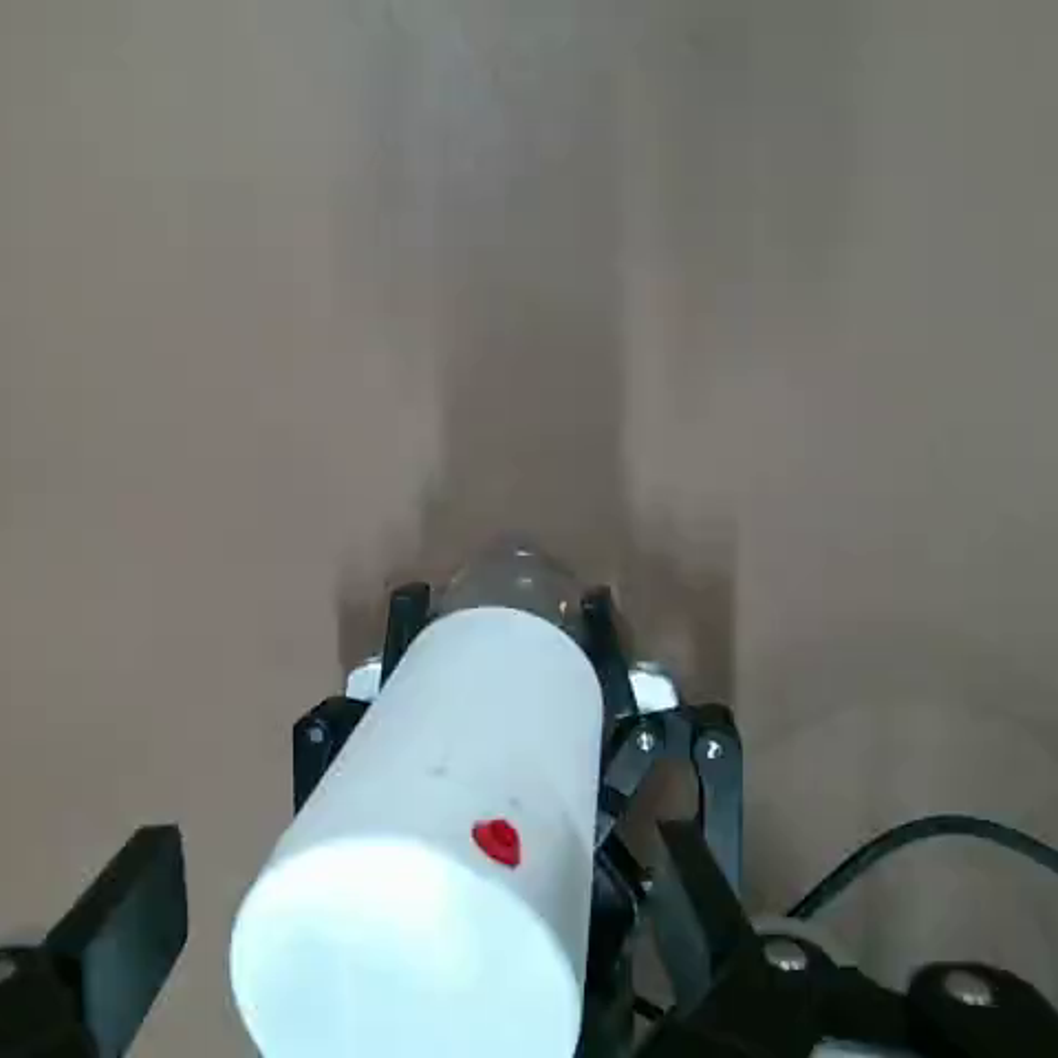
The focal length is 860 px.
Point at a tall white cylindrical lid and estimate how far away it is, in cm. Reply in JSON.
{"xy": [413, 920], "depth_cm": 13.3}
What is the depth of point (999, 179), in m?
0.259
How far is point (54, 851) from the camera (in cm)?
35.7
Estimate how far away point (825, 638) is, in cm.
29.9
